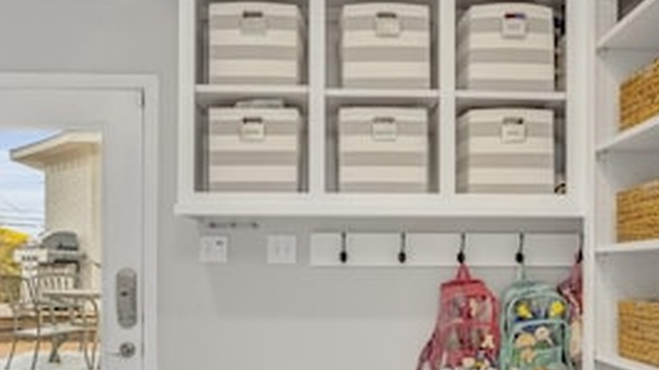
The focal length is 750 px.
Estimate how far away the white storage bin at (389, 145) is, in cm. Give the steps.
Opposite edges: (336, 149), (430, 149)
Physical size ≈ 32.7 cm
Apparent size = 430 − 336 = 94 px
Distance = focal length × physical size / apparent size = 750 × 32.7 / 94 = 260.9 cm
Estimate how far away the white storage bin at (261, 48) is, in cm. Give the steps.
Opposite edges: (205, 42), (304, 42)
Physical size ≈ 33.9 cm
Apparent size = 304 − 205 = 99 px
Distance = focal length × physical size / apparent size = 750 × 33.9 / 99 = 256.8 cm
